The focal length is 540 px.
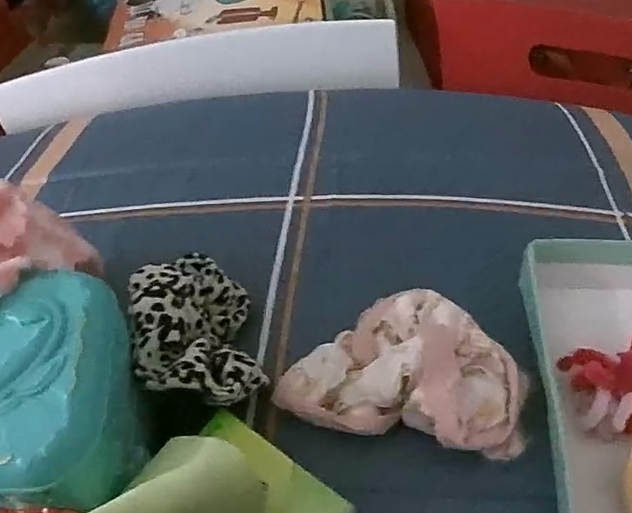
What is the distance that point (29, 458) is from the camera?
12.8 centimetres

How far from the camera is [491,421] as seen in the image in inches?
7.53

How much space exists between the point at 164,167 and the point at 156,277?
0.532 feet

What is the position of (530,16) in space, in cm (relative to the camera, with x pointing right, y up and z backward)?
(21.4, 24.5, -46.5)

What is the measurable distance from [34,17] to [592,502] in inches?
28.78

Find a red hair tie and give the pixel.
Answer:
(613, 376)

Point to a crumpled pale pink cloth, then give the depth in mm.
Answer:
(412, 376), 191 mm

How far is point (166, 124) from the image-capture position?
41.2cm

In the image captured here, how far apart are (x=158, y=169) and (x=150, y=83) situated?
0.508 feet

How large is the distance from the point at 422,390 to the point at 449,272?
3.74 inches

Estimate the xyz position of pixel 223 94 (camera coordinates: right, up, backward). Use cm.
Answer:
(-7.8, 15.1, -47.4)

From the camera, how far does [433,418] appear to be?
0.186 metres

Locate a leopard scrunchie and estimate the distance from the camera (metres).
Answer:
(192, 333), 0.212 metres

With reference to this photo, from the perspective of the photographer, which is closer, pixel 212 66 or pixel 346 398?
pixel 346 398

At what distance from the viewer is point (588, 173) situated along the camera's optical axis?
1.083 feet

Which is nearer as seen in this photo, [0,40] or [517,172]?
[517,172]

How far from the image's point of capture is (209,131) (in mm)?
394

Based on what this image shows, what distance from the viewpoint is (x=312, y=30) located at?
1.450ft

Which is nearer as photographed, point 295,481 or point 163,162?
point 295,481

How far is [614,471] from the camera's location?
18.7 cm
